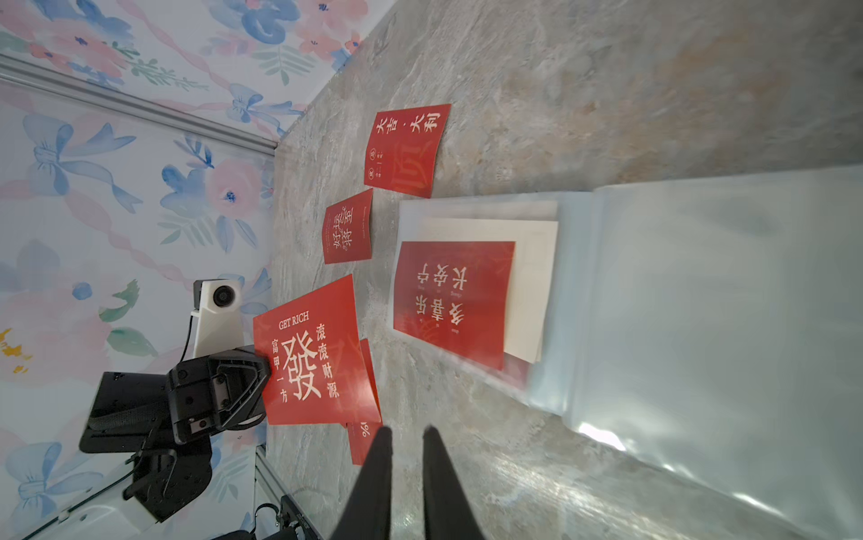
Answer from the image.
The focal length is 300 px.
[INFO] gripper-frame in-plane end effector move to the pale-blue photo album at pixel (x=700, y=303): right 15 centimeters, up 0 centimeters
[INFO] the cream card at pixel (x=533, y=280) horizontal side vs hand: right
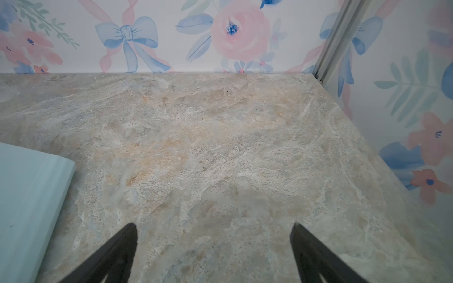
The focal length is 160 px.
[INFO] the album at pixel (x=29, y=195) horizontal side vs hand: left
